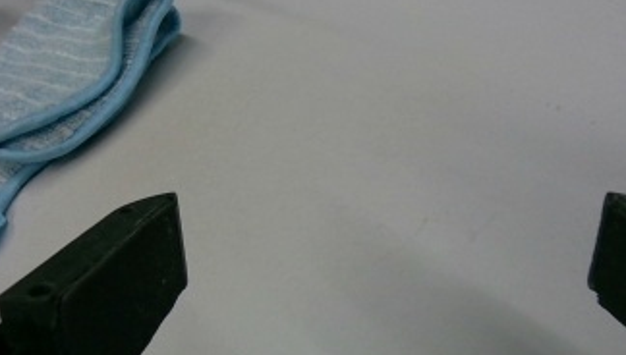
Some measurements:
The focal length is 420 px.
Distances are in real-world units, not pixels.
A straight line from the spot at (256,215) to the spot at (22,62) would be 22.4 cm long.
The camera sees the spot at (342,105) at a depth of 21.4 cm.
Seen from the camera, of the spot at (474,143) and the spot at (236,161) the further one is the spot at (236,161).
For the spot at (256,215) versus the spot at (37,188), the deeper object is the spot at (37,188).
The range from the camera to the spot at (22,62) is 29.6 cm.
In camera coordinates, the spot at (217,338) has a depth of 15.4 cm.
